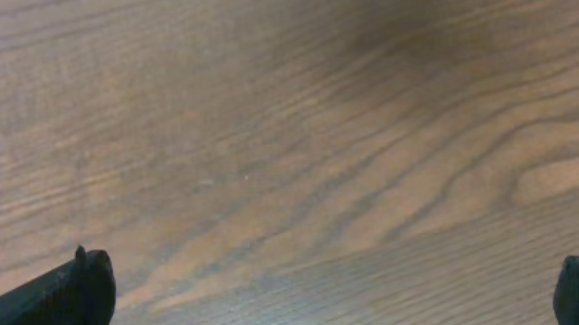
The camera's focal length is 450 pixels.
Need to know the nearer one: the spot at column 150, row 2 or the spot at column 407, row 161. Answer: the spot at column 407, row 161
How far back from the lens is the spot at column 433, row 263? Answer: about 25.6 cm
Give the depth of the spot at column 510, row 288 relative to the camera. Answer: about 24.6 cm
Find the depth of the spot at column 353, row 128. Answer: about 27.5 cm
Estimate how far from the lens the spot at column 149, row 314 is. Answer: about 28.0 cm
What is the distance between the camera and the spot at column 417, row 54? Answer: about 27.5 cm
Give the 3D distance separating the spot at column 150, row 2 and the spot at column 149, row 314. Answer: about 20.4 cm
